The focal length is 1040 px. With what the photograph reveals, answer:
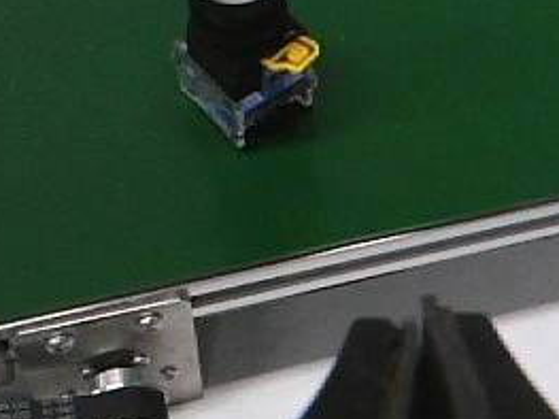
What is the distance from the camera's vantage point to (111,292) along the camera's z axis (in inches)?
11.94

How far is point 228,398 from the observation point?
360mm

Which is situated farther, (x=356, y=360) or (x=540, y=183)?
(x=540, y=183)

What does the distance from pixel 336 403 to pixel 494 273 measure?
0.283m

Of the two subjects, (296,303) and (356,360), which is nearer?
(356,360)

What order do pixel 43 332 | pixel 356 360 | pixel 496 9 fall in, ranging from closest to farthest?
pixel 356 360, pixel 43 332, pixel 496 9

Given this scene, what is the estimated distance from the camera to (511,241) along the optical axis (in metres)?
0.321

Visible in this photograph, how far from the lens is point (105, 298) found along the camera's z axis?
303 millimetres

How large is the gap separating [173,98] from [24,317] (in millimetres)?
84

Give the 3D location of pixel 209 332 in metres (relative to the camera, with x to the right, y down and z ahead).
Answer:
(-0.024, 0.042, 0.368)

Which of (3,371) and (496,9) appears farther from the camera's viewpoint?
(496,9)

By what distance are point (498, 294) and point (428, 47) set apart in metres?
0.092

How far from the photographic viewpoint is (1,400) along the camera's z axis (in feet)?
1.054

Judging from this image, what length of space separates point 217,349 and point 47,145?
91 millimetres

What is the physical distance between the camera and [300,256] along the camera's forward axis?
1.010 ft

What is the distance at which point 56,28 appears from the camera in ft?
1.180

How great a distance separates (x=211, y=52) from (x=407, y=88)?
7.2 centimetres

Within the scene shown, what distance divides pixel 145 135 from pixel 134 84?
0.070 feet

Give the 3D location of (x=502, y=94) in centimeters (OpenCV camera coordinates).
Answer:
(7.3, -3.8, 33.6)

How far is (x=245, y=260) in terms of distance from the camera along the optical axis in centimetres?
30.7

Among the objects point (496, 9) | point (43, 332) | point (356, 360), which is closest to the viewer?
point (356, 360)

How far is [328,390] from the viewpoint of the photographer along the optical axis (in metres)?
0.102

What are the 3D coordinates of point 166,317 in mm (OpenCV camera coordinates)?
(-32, 31, 310)
